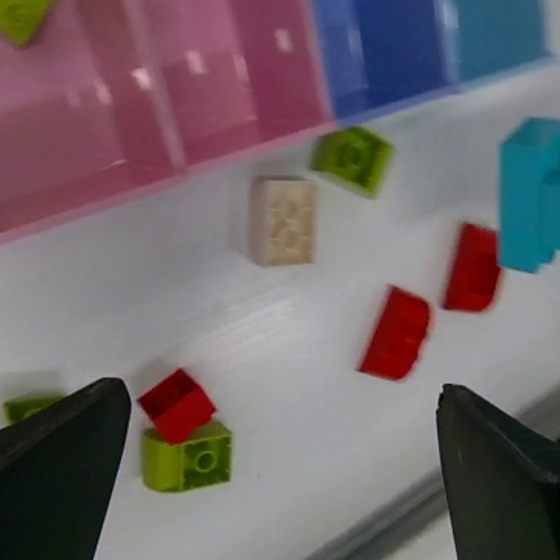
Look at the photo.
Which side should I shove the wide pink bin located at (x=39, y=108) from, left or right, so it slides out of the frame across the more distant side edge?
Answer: Left.
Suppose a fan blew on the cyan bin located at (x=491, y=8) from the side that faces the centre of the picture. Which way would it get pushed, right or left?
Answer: Right.
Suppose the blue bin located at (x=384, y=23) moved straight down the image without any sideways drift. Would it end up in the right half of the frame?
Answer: Yes.
